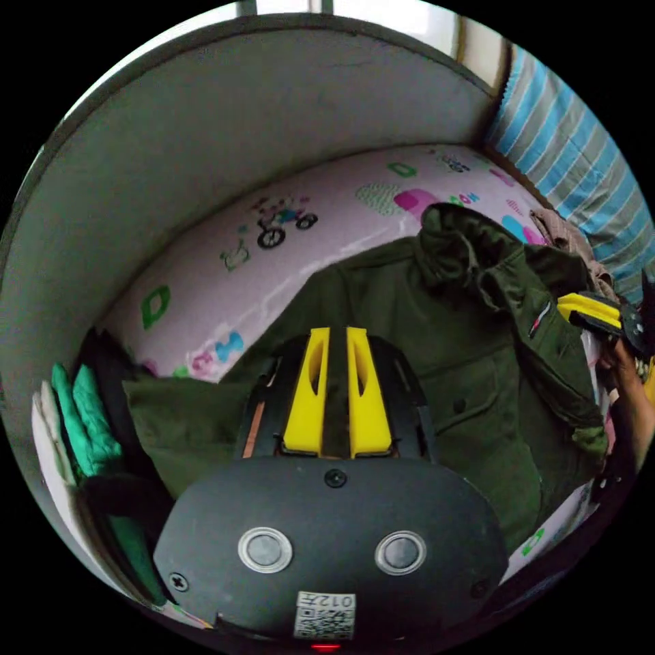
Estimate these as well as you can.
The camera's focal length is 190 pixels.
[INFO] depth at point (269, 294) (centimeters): 27.9
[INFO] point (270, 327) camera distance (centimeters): 25.1
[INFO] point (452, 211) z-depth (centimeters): 24.5
